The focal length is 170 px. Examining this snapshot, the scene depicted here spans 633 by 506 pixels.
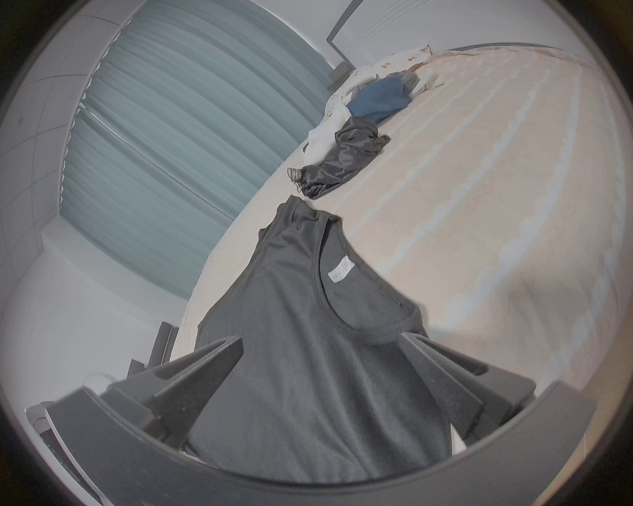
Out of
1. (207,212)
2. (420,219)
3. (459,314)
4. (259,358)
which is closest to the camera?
(459,314)

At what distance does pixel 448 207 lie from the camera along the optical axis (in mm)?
138

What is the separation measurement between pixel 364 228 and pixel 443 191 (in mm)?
101

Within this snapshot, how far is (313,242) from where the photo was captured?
267 millimetres

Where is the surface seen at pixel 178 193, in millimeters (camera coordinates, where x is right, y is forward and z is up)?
(-1379, 1377, 596)

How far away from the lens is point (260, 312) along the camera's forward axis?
27.1 cm

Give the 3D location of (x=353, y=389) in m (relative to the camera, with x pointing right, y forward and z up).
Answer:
(0.030, 0.112, -0.108)

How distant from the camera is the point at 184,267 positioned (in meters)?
1.866

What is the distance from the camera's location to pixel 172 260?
1757 millimetres

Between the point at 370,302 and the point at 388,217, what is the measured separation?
0.102 metres

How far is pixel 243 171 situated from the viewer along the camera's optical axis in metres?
1.435

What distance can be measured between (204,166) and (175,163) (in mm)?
306

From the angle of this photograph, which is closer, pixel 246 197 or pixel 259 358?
pixel 259 358

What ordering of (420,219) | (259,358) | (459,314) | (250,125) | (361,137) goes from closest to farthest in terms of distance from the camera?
1. (459,314)
2. (420,219)
3. (259,358)
4. (361,137)
5. (250,125)

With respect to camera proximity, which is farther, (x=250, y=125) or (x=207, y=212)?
(x=207, y=212)

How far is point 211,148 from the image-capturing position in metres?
1.236

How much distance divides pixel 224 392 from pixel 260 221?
0.534m

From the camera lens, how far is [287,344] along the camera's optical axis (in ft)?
0.624

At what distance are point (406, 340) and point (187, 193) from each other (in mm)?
1982

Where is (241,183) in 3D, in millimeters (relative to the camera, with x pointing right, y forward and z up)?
(-712, 1491, 662)

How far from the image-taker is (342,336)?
14.8 cm

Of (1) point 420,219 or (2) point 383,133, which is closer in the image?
(1) point 420,219

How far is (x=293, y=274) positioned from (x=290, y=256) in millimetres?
44
